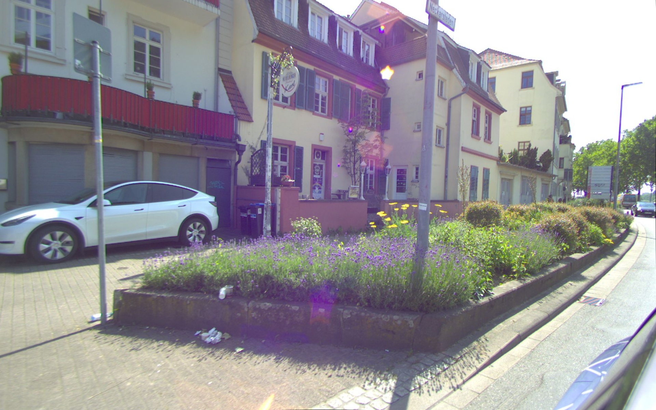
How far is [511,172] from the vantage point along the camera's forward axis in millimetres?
24472

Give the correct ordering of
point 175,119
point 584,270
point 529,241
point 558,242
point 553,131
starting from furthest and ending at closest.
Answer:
point 553,131
point 175,119
point 584,270
point 558,242
point 529,241

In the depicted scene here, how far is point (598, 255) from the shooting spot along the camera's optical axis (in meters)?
8.18

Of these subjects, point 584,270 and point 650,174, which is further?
point 650,174

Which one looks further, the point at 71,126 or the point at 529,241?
the point at 71,126

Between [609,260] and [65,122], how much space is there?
13169mm

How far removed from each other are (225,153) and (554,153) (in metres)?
32.5

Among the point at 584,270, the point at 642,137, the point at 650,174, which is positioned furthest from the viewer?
the point at 650,174

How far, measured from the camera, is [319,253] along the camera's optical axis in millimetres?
8536

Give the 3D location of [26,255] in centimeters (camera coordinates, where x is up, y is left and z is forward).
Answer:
(-95, 543, 618)

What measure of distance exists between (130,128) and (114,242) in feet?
11.0

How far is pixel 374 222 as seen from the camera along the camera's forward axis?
17.8 ft

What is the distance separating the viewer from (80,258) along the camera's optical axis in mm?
7061

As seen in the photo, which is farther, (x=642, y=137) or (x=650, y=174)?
(x=650, y=174)

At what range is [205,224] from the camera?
29.5ft

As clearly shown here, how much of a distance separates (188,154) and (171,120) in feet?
3.80

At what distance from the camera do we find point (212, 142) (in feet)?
36.2

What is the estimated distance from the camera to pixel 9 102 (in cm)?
821

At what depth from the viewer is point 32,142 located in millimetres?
8401

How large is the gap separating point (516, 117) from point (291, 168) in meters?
30.6

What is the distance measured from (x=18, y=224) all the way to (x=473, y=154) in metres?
19.9

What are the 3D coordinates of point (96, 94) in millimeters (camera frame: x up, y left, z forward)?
(1136, 2513, 3758)

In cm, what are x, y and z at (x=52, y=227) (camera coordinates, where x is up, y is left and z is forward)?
(-48, 514, 641)
